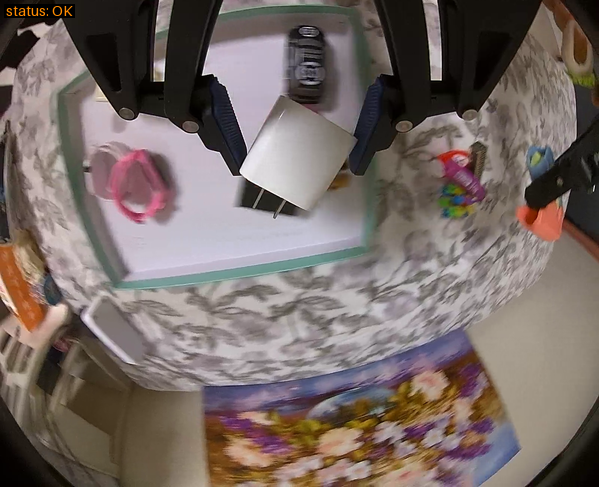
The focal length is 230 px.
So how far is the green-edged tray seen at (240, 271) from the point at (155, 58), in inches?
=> 8.6
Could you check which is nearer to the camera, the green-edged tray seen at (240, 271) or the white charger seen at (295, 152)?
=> white charger
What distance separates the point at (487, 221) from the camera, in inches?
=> 10.8
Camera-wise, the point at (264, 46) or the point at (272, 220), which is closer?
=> point at (264, 46)
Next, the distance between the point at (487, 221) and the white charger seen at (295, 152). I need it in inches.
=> 13.6
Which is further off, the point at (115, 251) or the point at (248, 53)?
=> point at (115, 251)
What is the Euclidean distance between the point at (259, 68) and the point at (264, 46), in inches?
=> 0.9
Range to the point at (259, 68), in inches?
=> 6.1
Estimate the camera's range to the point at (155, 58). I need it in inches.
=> 5.1
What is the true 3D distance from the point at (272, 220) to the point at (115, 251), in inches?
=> 7.4
